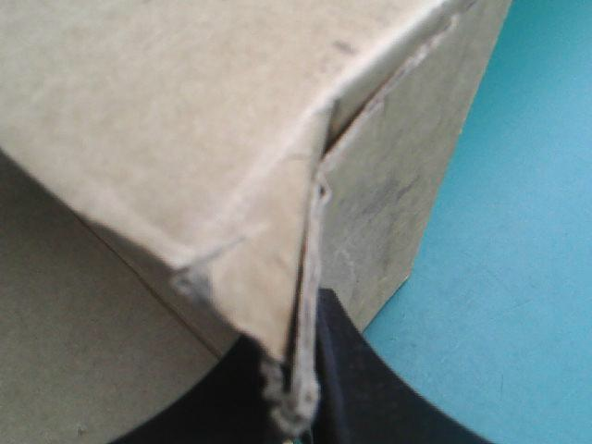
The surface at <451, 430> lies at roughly 6.3 cm from the camera.
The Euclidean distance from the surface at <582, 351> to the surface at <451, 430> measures 21.6 cm.
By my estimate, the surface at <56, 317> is 25.0 cm from the camera.
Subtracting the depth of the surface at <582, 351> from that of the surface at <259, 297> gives -15.3 cm.
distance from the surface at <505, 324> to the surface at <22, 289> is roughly 26.3 cm
